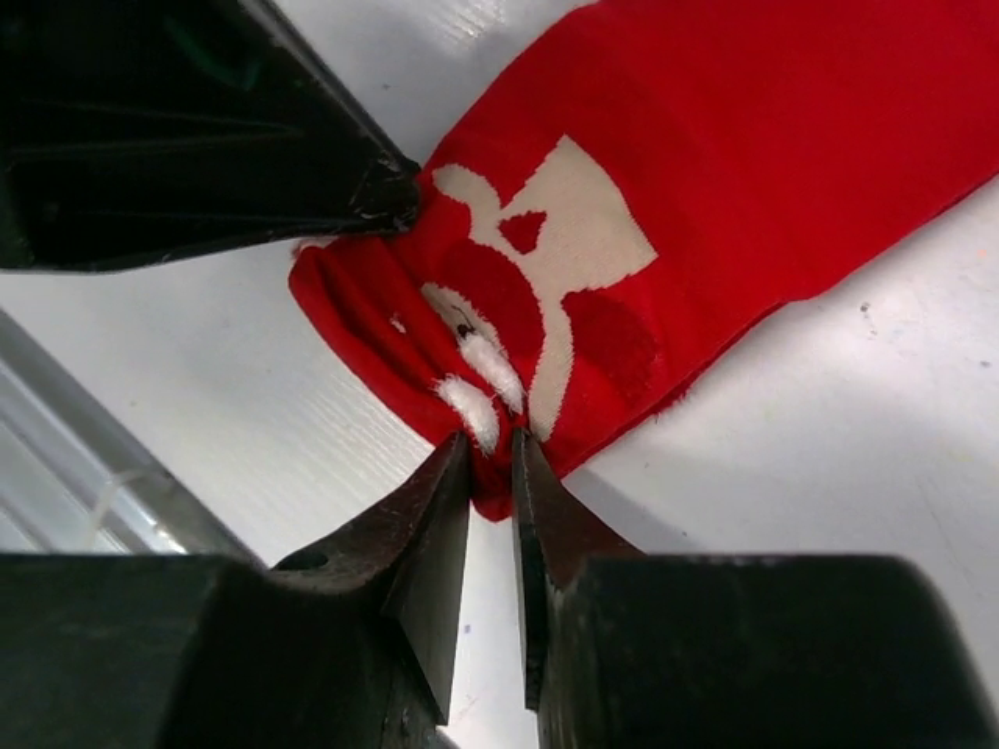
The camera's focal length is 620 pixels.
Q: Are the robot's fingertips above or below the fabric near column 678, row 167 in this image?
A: Below
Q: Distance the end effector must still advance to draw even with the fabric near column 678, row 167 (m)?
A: 0.035 meters
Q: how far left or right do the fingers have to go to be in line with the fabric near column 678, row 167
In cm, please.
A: Right 4.0 centimeters
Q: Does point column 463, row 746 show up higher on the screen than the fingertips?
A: No
